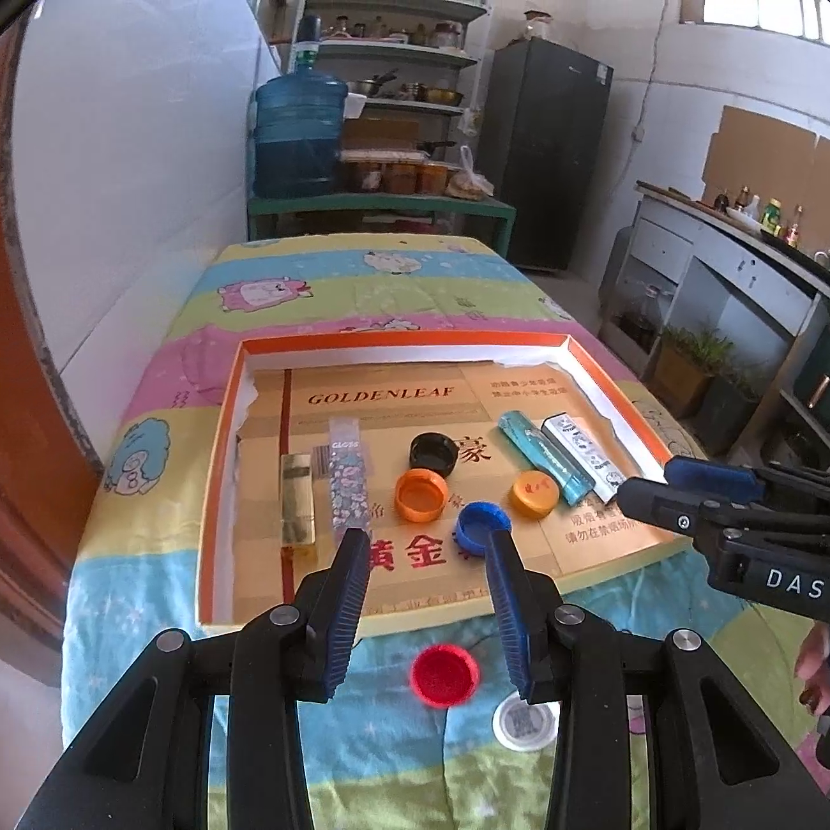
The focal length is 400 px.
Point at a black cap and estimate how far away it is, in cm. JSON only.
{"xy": [432, 451], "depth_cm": 25.2}
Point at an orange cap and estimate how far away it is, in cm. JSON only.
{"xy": [422, 491], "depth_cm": 23.2}
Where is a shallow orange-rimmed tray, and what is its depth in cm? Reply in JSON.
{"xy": [407, 384], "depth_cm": 31.8}
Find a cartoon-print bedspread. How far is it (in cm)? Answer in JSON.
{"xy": [386, 762], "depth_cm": 12.6}
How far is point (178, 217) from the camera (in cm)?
37.0
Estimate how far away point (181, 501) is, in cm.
20.7
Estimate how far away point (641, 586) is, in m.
0.205
